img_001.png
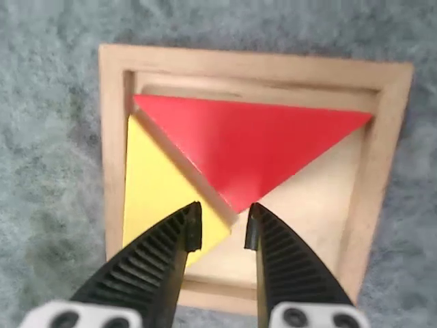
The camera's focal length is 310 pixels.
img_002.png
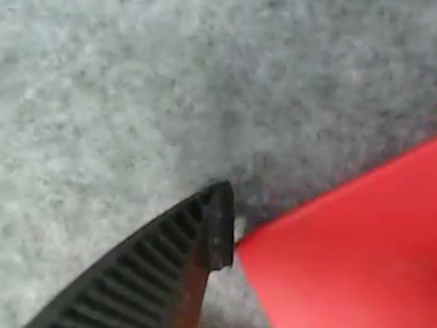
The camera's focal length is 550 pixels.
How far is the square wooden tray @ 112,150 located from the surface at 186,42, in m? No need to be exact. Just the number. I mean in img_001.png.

0.06

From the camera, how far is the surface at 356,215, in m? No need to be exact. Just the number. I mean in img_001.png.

0.14

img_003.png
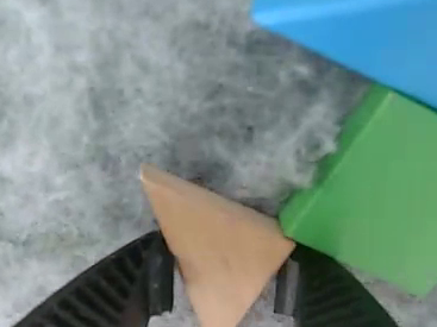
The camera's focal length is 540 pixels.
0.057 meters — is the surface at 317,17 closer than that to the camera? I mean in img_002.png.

no

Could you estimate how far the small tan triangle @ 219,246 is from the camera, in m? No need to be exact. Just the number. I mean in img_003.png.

0.12

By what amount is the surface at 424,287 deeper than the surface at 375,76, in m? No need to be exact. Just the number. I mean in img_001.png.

0.03

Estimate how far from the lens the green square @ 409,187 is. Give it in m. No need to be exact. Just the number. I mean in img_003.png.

0.12

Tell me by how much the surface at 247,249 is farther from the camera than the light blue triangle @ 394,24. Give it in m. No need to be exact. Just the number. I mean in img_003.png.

0.02

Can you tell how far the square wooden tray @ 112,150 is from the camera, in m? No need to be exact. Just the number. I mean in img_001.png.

0.15

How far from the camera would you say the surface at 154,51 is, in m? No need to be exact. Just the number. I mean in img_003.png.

0.11

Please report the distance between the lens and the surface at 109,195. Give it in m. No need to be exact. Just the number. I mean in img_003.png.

0.13

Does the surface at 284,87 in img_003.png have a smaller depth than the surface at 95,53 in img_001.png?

yes

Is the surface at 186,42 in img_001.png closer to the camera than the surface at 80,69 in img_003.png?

no

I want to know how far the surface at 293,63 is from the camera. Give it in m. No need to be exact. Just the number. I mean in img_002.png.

0.11

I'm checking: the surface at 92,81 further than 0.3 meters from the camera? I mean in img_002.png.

no

